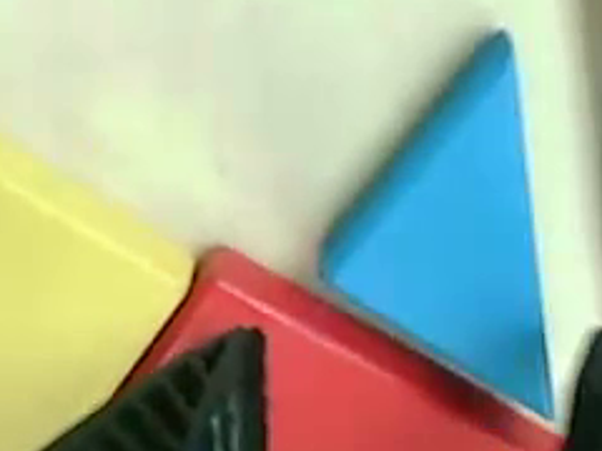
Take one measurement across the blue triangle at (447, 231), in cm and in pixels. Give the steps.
True size ≈ 2.4 cm
Opposite edges: (324, 244), (534, 222)
Apparent size = √((534 − 324)² + (244 − 222)²) = 211 px
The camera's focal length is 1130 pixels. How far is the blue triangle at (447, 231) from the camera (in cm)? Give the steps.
Depth = focal length × true size / apparent size = 1130 × 2.4 / 211 = 12.9 cm
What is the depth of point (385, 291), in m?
0.129
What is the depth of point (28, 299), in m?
0.128
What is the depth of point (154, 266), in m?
0.127
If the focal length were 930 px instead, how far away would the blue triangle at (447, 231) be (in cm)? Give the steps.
Depth = focal length × true size / apparent size = 930 × 2.4 / 211 = 10.6 cm
